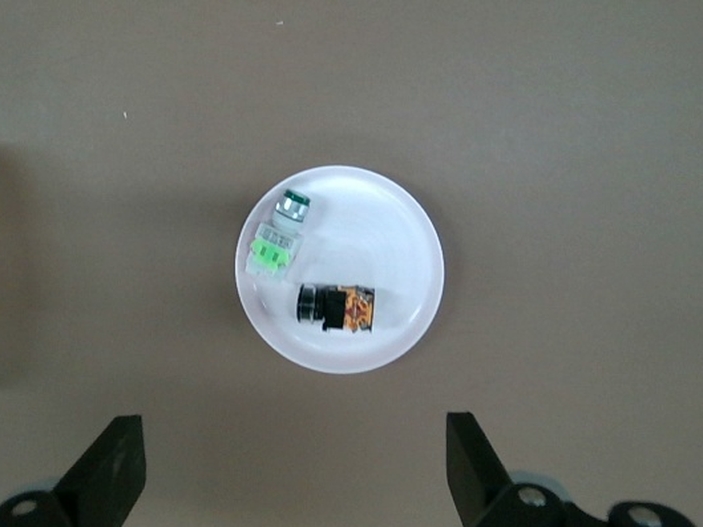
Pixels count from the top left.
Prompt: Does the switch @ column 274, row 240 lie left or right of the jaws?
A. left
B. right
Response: A

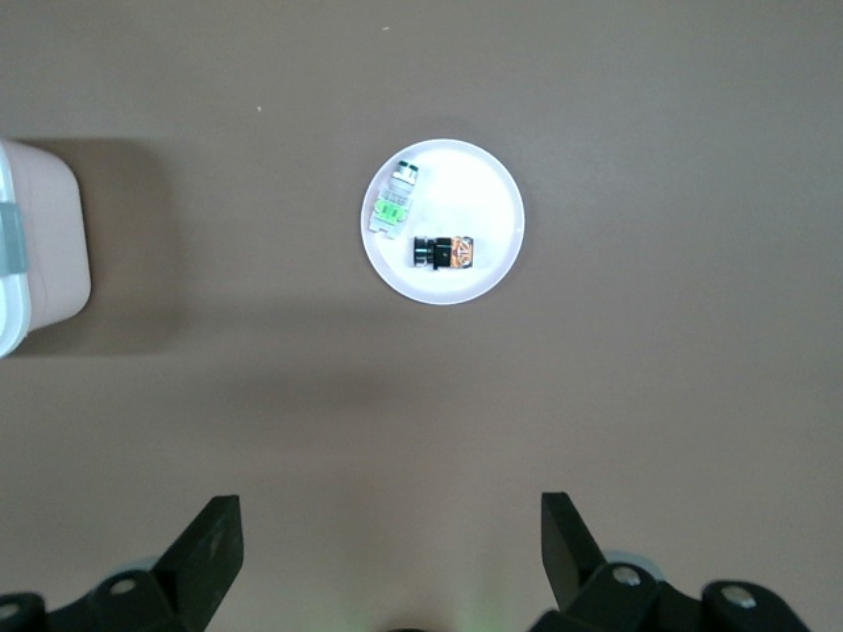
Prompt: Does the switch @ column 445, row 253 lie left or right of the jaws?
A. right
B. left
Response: A

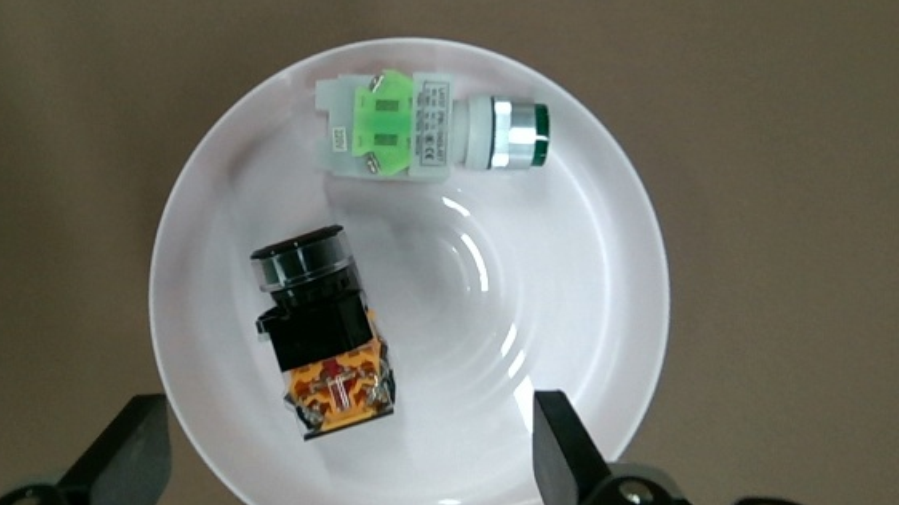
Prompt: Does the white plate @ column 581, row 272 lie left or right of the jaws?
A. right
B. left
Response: A

